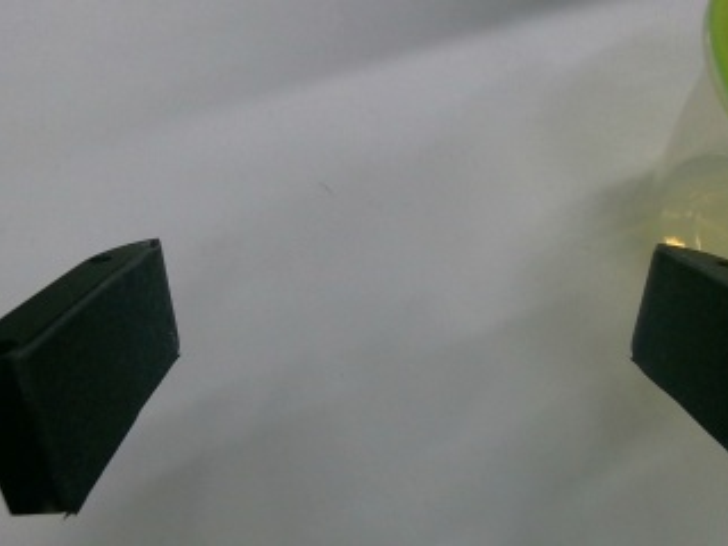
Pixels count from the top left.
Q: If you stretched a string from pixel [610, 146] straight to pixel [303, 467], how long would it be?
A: 0.137 meters
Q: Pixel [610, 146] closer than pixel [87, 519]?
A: nope
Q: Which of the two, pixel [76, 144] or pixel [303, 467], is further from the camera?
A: pixel [76, 144]
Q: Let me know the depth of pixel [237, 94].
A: 0.172 meters
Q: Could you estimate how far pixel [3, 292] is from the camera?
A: 0.137 meters
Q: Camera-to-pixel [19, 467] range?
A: 0.063 meters
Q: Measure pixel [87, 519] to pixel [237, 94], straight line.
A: 0.133 meters
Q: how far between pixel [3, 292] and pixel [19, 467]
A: 0.094 meters
